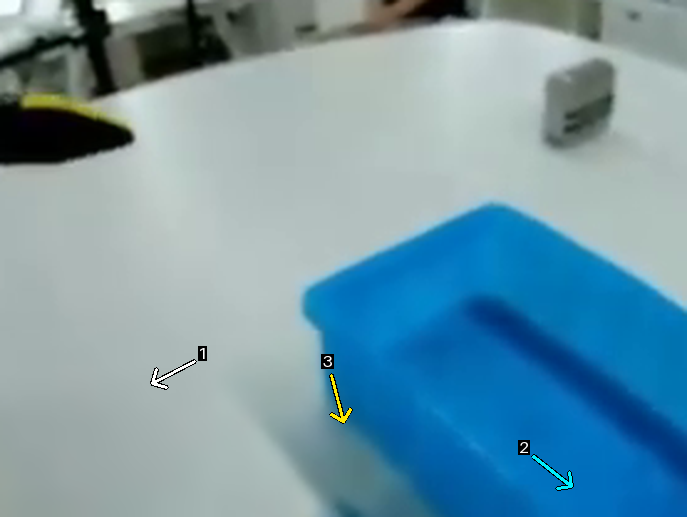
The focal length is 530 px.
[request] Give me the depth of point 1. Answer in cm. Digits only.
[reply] 23.2
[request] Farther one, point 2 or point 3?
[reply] point 3
